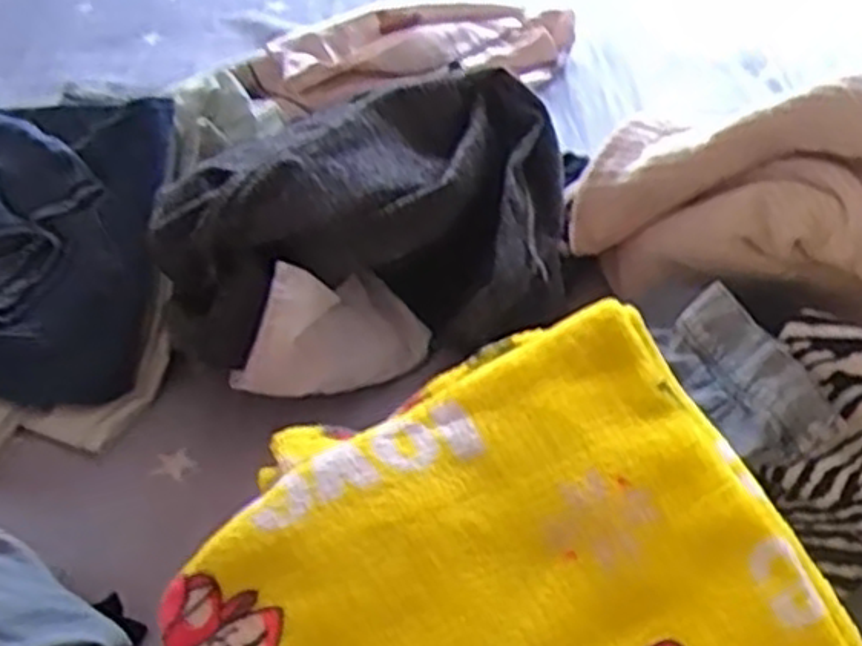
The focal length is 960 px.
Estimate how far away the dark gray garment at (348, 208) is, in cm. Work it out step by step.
Endpoints: (155, 263), (562, 152)
Real span ≈ 33.6 cm
Apparent span = √((562 − 155)² + (263 − 152)²) = 422 px
Depth = focal length × real span / apparent span = 960 × 33.6 / 422 = 76.4 cm
